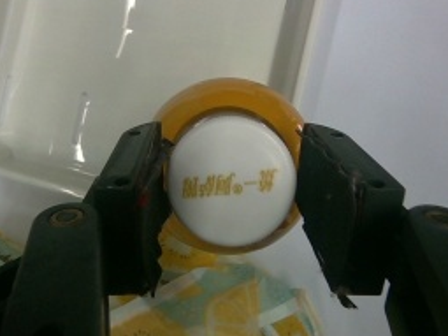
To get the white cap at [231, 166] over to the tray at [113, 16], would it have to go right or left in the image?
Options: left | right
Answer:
left
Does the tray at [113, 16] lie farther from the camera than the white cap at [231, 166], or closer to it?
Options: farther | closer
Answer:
farther
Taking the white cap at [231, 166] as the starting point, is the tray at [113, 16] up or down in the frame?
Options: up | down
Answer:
up
